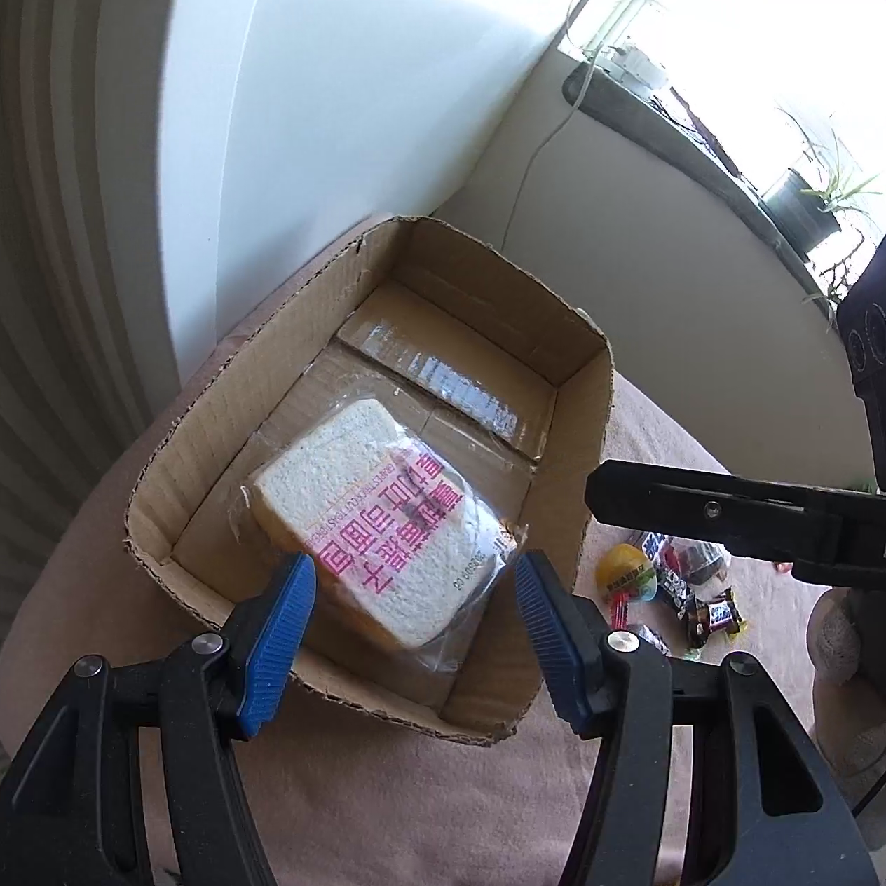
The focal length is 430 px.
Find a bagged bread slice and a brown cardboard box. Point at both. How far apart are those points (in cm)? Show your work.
Bagged bread slice: at (404, 543), depth ~ 17.4 cm
Brown cardboard box: at (482, 362), depth ~ 29.2 cm
Difference across the image ~ 11.0 cm
Depth difference = 29.2 - 17.4 = 11.8 cm
Straight-line distance = sqrt(difference across the image**2 + depth difference**2) = sqrt(11.0**2 + 11.8**2) = 16.1 cm
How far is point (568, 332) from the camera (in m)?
0.277
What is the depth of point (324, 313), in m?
0.226
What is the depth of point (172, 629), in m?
0.158
